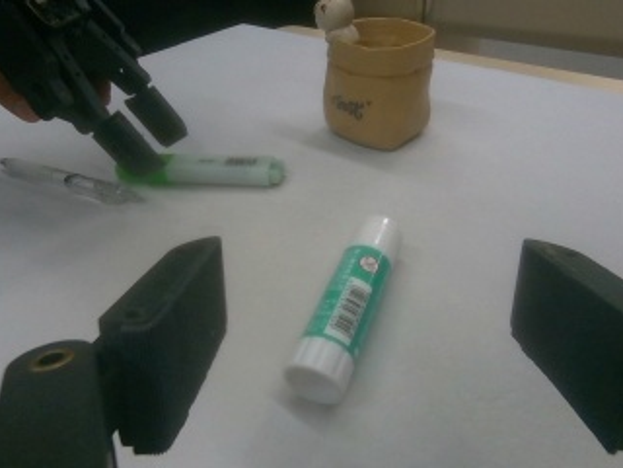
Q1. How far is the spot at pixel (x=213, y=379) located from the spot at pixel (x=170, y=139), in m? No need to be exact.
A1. Around 0.20 m.

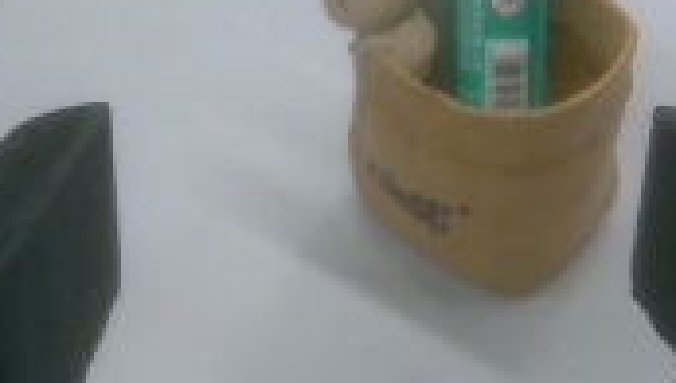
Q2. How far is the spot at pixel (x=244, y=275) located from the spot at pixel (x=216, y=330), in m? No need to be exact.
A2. Around 0.02 m.

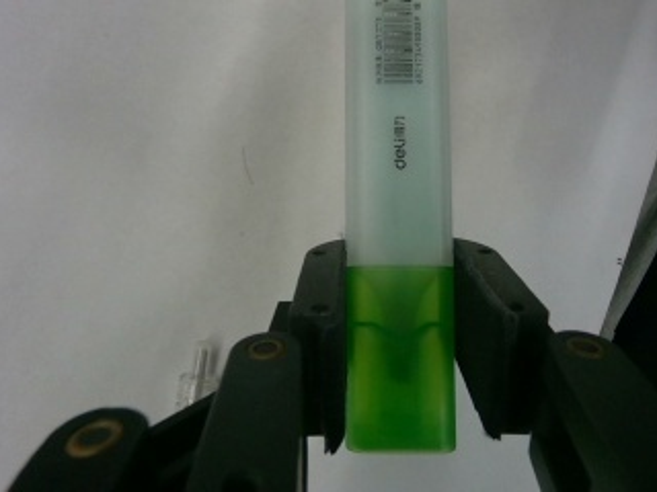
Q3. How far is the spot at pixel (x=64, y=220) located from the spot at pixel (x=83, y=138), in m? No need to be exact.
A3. Around 0.03 m.

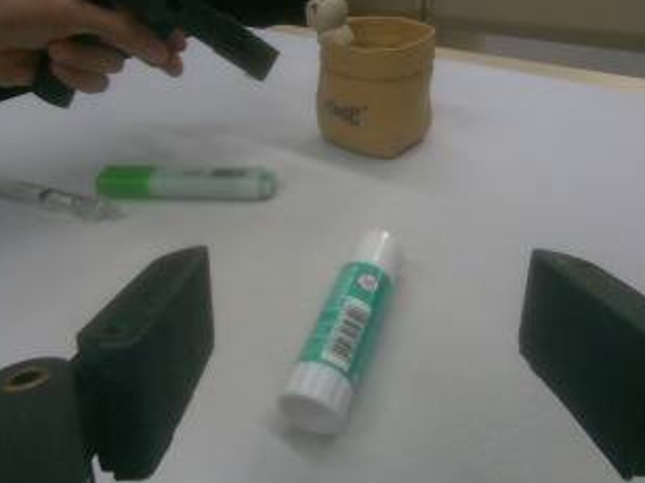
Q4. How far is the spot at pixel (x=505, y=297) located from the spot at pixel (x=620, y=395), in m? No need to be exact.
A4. Around 0.15 m.

